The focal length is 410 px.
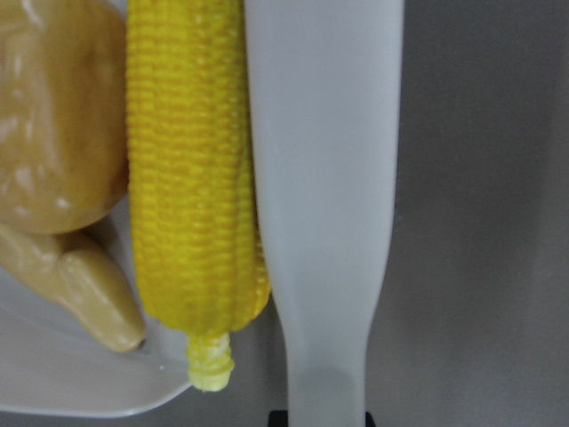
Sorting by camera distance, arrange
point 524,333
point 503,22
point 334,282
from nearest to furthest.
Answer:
point 334,282 < point 503,22 < point 524,333

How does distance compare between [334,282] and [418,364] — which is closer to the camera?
[334,282]

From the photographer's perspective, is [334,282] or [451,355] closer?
[334,282]

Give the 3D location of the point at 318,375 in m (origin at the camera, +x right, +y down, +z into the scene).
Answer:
(0.009, 0.046, 0.115)

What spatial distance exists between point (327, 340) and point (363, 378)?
0.053 feet

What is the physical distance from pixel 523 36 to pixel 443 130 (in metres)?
0.038

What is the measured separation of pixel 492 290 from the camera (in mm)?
156

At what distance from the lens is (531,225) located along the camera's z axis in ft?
0.486

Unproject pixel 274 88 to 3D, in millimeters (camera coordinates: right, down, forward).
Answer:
(-3, -29, 98)

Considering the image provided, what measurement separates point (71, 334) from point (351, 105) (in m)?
0.182

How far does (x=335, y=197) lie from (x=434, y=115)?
66 mm

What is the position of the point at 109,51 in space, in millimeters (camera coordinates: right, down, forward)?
(-55, -50, 129)

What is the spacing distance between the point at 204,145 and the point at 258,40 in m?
0.032

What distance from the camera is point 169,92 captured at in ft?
0.367

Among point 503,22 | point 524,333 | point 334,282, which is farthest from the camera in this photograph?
point 524,333

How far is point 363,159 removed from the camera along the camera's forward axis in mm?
100

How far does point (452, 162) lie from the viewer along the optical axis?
0.148m

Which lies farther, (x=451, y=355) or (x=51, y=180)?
(x=451, y=355)

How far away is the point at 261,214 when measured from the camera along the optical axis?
0.363ft

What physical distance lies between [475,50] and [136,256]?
0.427 feet

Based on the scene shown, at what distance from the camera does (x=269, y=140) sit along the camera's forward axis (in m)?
0.102

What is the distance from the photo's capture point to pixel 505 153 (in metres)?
0.144

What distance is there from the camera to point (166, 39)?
0.358 feet
